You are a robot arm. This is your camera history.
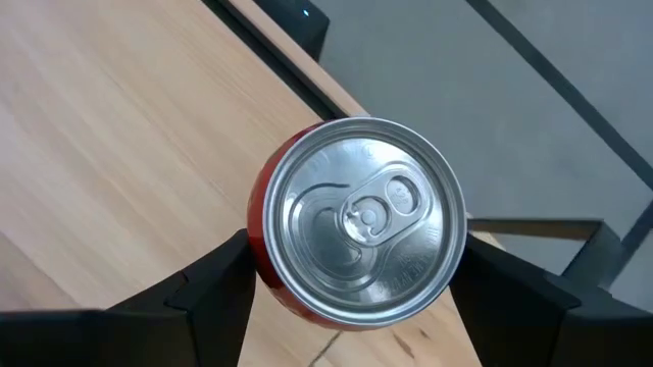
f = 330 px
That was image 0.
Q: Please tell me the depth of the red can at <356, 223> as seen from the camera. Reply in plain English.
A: The red can at <356, 223> appears at a camera distance of 0.089 m.
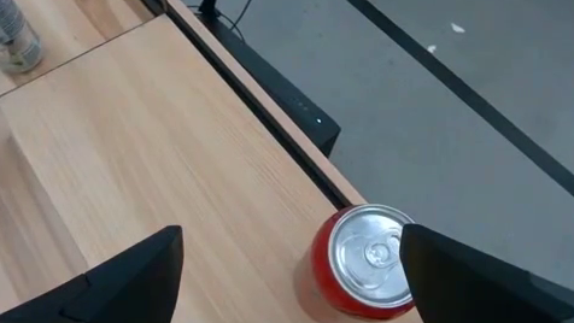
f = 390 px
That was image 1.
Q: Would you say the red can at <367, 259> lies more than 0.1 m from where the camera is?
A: Yes.
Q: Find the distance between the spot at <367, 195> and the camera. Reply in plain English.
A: The camera is separated from the spot at <367, 195> by 1.294 m.
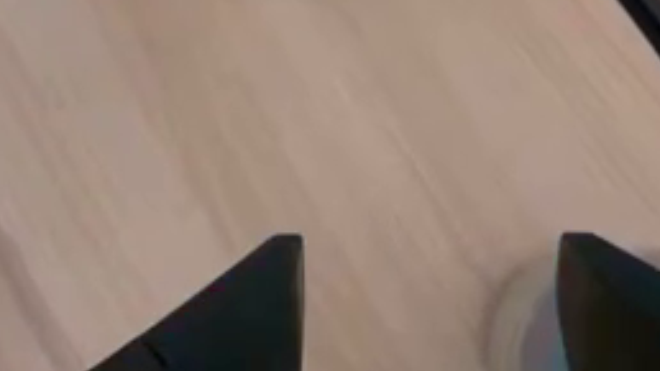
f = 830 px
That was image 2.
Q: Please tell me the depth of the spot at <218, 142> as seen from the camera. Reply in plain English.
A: The distance between the camera and the spot at <218, 142> comes out to 0.256 m.
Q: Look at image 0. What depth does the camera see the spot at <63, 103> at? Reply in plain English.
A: From the lens, the spot at <63, 103> is about 0.217 m away.
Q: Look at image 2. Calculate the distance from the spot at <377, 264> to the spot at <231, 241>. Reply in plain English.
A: The straight-line distance between the spot at <377, 264> and the spot at <231, 241> is 0.044 m.
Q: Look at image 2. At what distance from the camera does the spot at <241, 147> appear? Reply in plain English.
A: Measured from the camera, the spot at <241, 147> is 0.255 m away.
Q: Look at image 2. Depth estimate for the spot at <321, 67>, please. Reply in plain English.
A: The depth of the spot at <321, 67> is 0.256 m.
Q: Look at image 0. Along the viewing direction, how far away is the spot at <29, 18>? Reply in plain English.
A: Measured from the camera, the spot at <29, 18> is 0.220 m away.
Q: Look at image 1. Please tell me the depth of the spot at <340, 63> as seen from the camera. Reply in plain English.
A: The distance from the camera to the spot at <340, 63> is 1.537 m.
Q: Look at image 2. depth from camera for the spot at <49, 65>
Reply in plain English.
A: The distance from the camera to the spot at <49, 65> is 0.261 m.
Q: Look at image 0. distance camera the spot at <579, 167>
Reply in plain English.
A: The spot at <579, 167> has a depth from the camera of 1.252 m.
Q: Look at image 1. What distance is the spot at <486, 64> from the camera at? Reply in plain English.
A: From the lens, the spot at <486, 64> is about 1.598 m away.
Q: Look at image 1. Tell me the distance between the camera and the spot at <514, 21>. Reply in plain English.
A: Seen from the camera, the spot at <514, 21> lies at a depth of 1.718 m.
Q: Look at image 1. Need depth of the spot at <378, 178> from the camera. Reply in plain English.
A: The spot at <378, 178> sits 1.326 m from the camera.
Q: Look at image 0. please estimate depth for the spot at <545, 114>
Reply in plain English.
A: Along the camera's viewing axis, the spot at <545, 114> is 1.256 m out.
